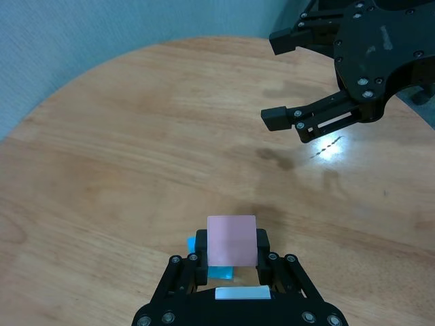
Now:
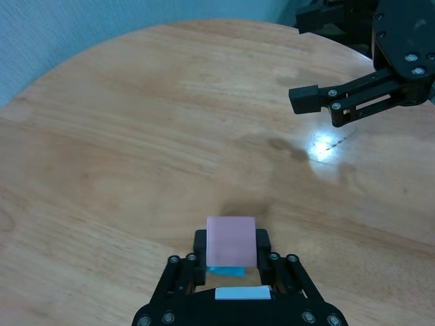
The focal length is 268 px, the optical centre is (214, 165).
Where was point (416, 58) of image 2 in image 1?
[366, 82]
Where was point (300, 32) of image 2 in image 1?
[276, 53]
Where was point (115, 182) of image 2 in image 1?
[116, 194]
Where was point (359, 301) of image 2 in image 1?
[342, 300]
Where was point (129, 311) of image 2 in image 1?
[130, 313]
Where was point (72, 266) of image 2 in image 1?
[78, 273]
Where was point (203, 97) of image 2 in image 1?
[195, 112]
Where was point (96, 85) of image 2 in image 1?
[97, 104]
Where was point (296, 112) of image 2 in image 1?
[270, 129]
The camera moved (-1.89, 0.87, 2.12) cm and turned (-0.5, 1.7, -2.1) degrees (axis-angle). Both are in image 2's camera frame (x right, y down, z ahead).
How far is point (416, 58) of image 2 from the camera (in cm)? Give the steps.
In image 1: (366, 82)
Lens distortion: small
Without the rotation = (366, 82) rotated by (0.5, -1.7, 2.1) degrees = (359, 86)
Disparity in x = 359 - 416 = -57 px
Pixels from centre = 359 - 214 = 145 px
Depth = (focal length * move right - pixels from centre * move ahead) / disparity = (268 * (-1.89) - 145 * 2.12) / (-57) = (-506.52 - 307.4) / (-57) = -813.92 / (-57) = 14.3 cm
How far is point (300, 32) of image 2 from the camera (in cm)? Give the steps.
In image 1: (276, 53)
Lens distortion: small
Without the rotation = (276, 53) rotated by (0.5, -1.7, 2.1) degrees = (272, 53)
Disparity in x = 272 - 300 = -28 px
Pixels from centre = 272 - 214 = 58 px
Depth = (focal length * move right - pixels from centre * move ahead) / disparity = (268 * (-1.89) - 58 * 2.12) / (-28) = (-506.52 - 122.96) / (-28) = -629.48 / (-28) = 22.5 cm
